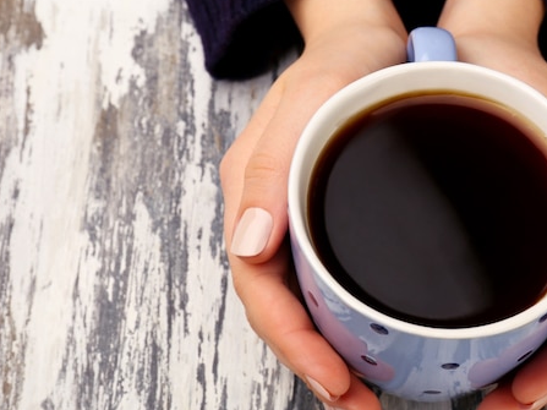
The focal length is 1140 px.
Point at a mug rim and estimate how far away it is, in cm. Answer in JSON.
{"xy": [444, 83], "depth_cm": 34.4}
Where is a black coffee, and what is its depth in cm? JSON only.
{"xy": [441, 211], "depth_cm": 34.6}
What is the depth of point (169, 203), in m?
0.46
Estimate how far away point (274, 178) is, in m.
0.37
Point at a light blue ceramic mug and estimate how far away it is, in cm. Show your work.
Location: (432, 344)
Edges: (421, 399), (450, 39)
Size in the image = sqrt((450 - 421)^2 + (399 - 39)^2) = 361 px
Real size ≈ 10.5 cm
Depth = focal length * real size / size in the image = 1140 * 10.5 / 361 = 33.2 cm
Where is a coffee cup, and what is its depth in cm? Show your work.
Location: (439, 223)
Edges: (428, 399), (450, 36)
Size in the image = sqrt((450 - 428)^2 + (399 - 36)^2) = 364 px
Real size ≈ 10.8 cm
Depth = focal length * real size / size in the image = 1140 * 10.8 / 364 = 33.8 cm
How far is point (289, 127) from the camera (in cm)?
38.5
